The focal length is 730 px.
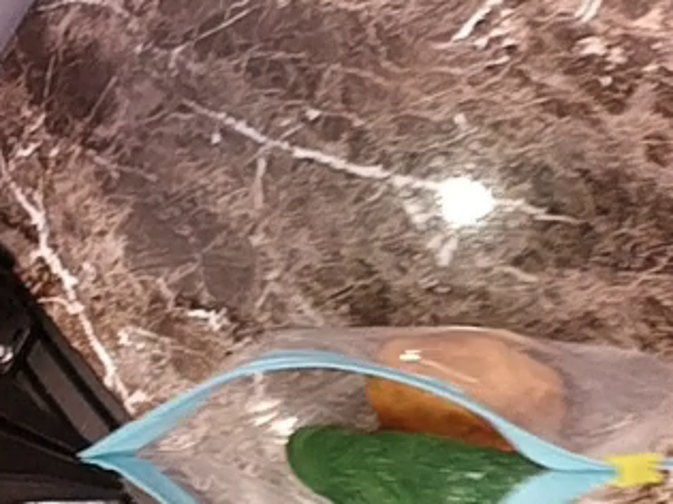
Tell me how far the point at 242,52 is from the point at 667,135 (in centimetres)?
27.8

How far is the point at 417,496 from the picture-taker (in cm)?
25.6

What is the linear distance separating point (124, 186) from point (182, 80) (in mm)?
84

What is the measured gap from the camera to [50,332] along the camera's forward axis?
49.6cm

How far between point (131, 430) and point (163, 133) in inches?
11.78

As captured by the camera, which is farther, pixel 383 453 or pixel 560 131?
pixel 560 131

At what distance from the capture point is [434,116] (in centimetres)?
39.6

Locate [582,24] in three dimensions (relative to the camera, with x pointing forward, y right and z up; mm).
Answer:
(369, 132, 124)

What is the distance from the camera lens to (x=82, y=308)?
1.590 feet

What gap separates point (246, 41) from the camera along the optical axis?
47.7 centimetres

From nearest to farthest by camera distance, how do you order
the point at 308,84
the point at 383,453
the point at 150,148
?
the point at 383,453 < the point at 308,84 < the point at 150,148

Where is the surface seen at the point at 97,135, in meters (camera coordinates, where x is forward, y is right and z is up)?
(0.523, -0.179, 0.086)

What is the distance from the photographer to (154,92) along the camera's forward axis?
0.504 m

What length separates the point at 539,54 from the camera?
1.232 ft

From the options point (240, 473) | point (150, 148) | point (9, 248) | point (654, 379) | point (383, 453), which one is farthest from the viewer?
point (9, 248)

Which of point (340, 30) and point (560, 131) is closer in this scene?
point (560, 131)

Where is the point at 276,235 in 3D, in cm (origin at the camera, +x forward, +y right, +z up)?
(42.4, -3.5, 0.9)

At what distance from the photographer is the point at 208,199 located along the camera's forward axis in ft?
1.493

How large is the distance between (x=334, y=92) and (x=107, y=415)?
249mm

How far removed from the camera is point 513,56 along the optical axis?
1.255 ft

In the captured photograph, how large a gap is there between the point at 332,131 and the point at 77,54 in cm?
26.9

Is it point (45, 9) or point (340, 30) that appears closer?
point (340, 30)

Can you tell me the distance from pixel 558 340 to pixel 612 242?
5.4 centimetres
